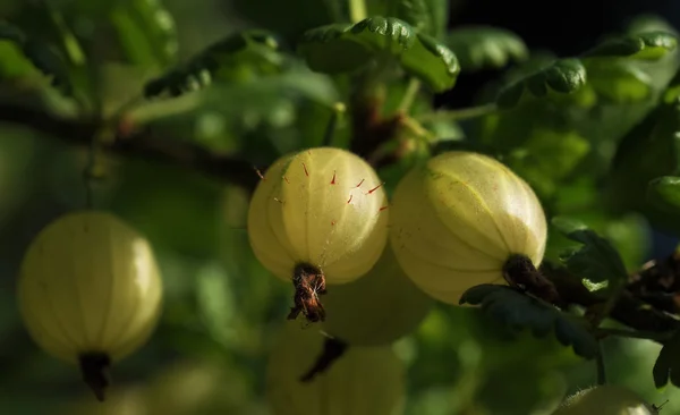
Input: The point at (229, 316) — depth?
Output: 24.3 cm from the camera.
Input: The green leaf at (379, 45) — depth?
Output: 17.3 cm from the camera.
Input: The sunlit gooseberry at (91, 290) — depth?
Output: 17.6 cm from the camera.
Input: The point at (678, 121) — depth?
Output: 17.9 cm from the camera.
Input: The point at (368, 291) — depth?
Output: 16.6 cm from the camera.
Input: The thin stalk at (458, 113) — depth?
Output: 19.4 cm from the camera.
